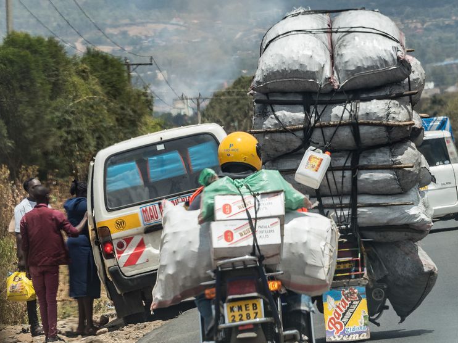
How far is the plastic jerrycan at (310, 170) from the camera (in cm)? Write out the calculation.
Edges: (321, 150), (304, 185)
Actual size ≈ 32.3 cm
Size in the image = sqrt((321 - 304)^2 + (185 - 150)^2) = 39 px
Focal length ≈ 1990 px
Depth = focal length * actual size / size in the image = 1990 * 32.3 / 39 = 1648.1 cm
